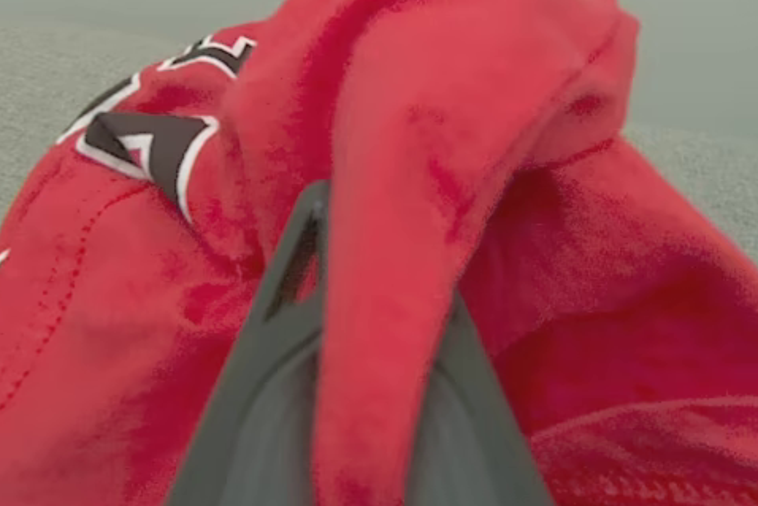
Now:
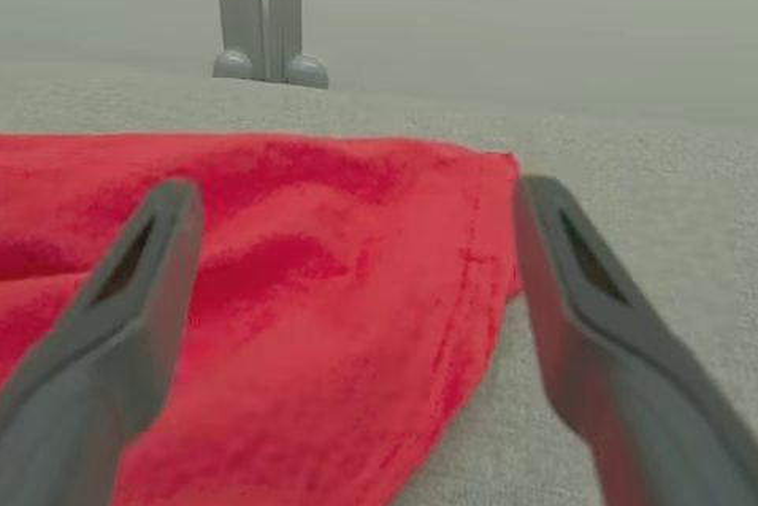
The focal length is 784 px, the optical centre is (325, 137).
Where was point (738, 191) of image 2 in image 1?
out of view
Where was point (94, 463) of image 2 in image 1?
on the gripper
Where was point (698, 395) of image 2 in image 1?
on the gripper
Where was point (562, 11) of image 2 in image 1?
out of view
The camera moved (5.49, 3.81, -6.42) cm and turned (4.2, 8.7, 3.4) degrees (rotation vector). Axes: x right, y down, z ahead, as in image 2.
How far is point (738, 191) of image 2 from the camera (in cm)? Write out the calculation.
Same point in image 1: out of view, so can't triangulate
Depth ≈ 33.7 cm
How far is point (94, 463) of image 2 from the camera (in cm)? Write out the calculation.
Same point in image 1: it moves with the camera, so can't triangulate
Depth ≈ 7.4 cm
